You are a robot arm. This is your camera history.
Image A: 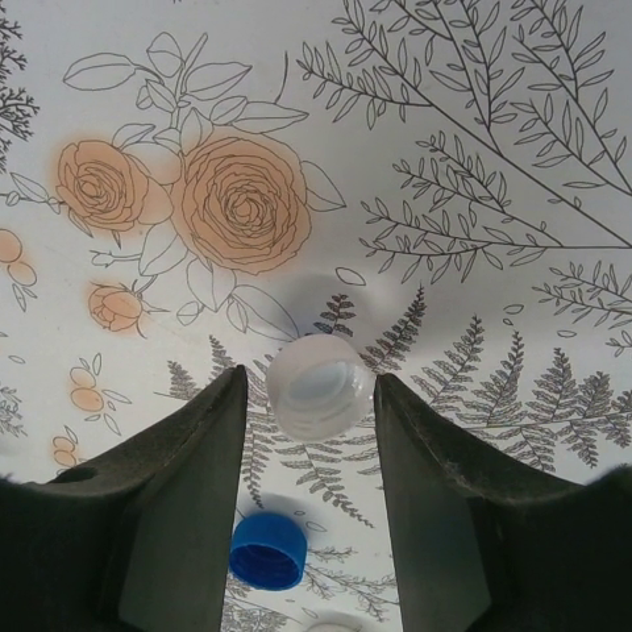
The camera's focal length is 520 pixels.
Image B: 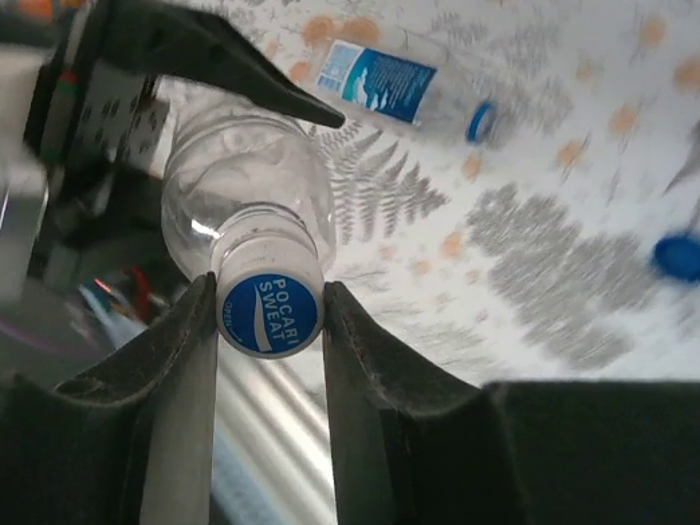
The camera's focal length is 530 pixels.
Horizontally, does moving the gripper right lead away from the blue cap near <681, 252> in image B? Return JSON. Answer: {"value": false}
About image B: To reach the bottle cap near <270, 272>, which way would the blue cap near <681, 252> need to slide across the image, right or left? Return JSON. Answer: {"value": "left"}
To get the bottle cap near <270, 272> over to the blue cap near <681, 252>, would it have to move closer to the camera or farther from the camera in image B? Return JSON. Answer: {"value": "farther"}
